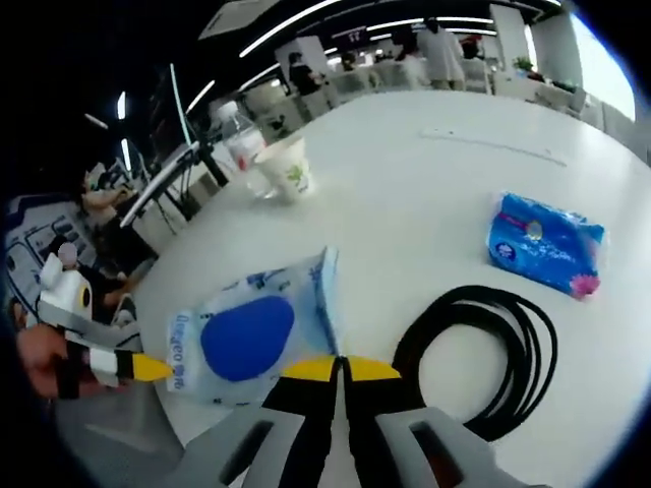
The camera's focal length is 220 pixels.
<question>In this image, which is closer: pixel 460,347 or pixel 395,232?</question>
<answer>pixel 460,347</answer>
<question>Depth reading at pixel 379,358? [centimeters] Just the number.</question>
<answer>13.3</answer>
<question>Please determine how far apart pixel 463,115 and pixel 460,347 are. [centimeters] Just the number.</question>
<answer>52.4</answer>
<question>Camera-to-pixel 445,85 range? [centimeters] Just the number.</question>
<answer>174.8</answer>
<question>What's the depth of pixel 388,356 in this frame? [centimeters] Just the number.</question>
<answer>13.2</answer>
